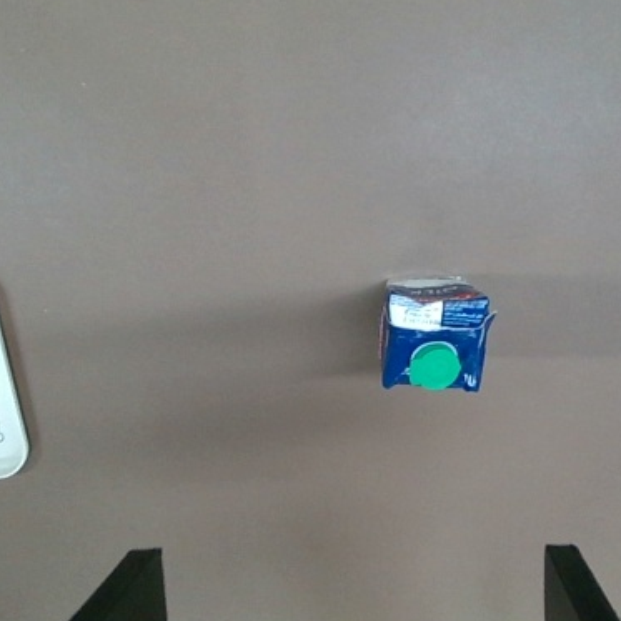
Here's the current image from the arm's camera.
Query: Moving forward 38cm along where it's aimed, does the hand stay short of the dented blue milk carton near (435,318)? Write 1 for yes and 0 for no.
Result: 0
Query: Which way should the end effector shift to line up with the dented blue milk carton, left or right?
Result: right
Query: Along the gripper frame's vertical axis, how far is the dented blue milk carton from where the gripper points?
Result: 3.2cm up
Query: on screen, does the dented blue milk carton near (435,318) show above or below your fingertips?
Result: above
